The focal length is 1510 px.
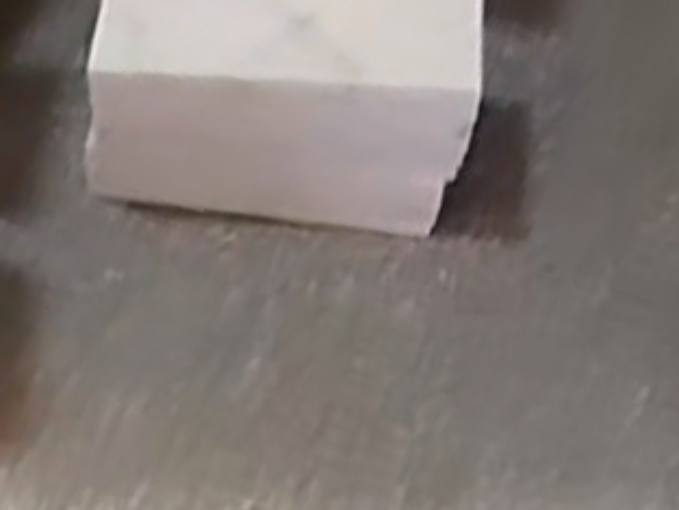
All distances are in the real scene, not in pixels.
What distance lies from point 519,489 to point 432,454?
35 mm

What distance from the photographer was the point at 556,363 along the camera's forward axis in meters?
0.61

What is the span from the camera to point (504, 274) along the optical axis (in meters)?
0.64

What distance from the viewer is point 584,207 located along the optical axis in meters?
0.66

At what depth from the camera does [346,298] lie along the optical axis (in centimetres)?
63.0

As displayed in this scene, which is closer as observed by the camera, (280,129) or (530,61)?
(280,129)

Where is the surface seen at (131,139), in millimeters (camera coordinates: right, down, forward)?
(-85, -47, 613)

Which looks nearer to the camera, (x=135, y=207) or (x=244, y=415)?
(x=244, y=415)

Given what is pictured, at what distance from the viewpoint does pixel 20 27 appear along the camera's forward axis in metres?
0.73

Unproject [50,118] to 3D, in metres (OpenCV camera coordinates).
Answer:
(-0.134, -0.063, 0.692)

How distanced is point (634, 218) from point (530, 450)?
129mm

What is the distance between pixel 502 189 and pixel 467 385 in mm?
104

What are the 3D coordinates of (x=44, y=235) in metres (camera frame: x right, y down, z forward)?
(-0.130, -0.009, 0.655)

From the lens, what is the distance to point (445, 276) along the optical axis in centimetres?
63.6

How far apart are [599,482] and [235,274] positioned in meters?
0.17

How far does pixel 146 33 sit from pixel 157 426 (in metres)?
0.16

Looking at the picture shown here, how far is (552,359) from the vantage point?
2.021 ft

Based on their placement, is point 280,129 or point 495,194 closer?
point 280,129

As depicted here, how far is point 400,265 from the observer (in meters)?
0.64

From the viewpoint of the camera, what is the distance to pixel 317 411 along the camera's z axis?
1.953ft

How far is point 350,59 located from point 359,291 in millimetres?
105
